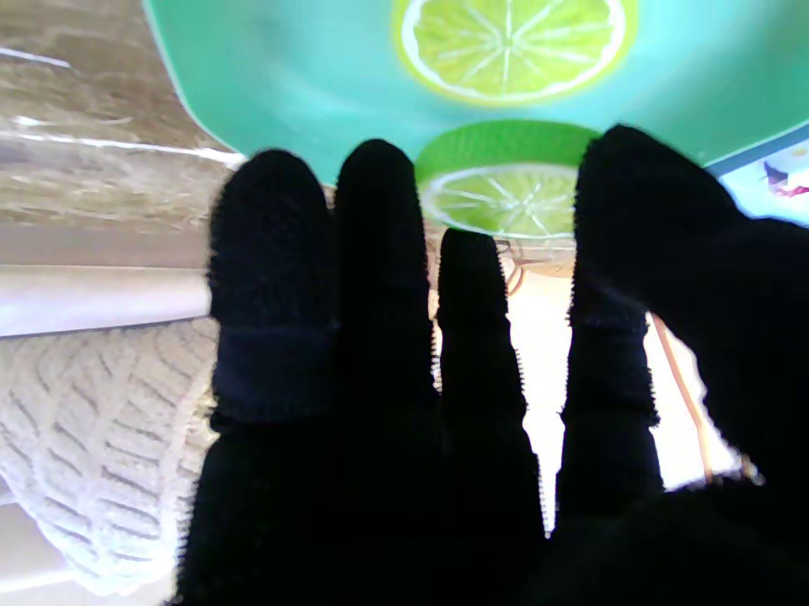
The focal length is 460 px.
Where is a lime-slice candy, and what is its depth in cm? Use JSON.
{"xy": [495, 51], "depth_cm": 10.7}
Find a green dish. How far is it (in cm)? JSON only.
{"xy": [705, 64], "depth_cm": 11.3}
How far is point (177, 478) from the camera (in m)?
0.274
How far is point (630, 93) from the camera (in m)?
0.125
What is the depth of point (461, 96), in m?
0.126
